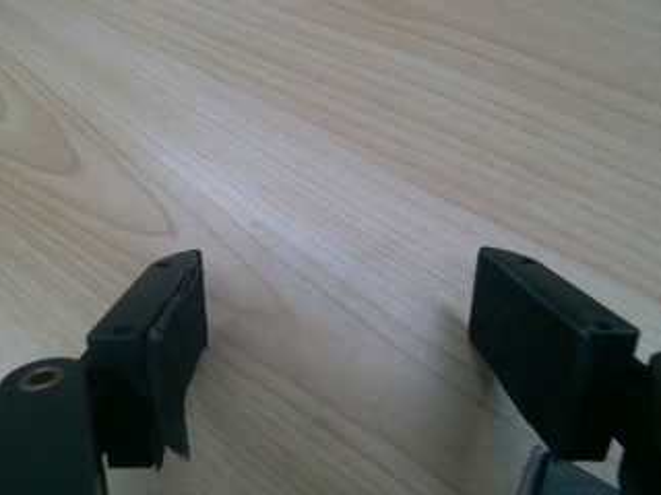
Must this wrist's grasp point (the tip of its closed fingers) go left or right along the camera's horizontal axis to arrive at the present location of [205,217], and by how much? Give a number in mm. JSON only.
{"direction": "left", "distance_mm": 37}

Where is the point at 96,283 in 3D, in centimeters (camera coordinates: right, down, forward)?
(-6.0, 0.9, 11.1)

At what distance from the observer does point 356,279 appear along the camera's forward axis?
0.382ft

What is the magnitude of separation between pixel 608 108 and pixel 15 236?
18.7cm

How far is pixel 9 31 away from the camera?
160 mm

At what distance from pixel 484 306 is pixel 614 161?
86 millimetres

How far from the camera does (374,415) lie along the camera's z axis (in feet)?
0.33

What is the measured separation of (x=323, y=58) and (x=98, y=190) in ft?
0.29

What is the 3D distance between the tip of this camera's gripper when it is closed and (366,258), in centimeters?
1.1

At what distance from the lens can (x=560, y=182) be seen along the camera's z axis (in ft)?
0.45

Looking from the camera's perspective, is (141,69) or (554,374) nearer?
(554,374)

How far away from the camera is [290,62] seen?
15.8cm

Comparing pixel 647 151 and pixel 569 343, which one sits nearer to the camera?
pixel 569 343

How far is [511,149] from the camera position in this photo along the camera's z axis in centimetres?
14.2

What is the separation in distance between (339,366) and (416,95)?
3.76 inches

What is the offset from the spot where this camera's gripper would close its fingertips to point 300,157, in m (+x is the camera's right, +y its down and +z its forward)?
(-0.011, -0.034, 0.023)

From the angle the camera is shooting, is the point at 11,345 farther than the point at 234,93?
No

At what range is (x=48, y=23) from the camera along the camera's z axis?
163 millimetres

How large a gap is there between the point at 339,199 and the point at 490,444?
7.2cm

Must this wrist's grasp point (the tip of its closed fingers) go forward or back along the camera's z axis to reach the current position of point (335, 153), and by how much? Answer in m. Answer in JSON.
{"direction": "forward", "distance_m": 0.025}

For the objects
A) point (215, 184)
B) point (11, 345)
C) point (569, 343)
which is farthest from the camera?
point (215, 184)

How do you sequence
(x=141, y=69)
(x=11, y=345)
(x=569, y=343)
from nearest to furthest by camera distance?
(x=569, y=343)
(x=11, y=345)
(x=141, y=69)

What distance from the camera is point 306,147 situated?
138 mm

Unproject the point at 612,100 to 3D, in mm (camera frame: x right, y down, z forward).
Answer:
(95, -50, 156)

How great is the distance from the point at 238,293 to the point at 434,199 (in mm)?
62

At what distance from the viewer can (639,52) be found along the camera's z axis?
0.558ft

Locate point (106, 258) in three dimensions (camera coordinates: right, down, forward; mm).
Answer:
(-59, 3, 115)
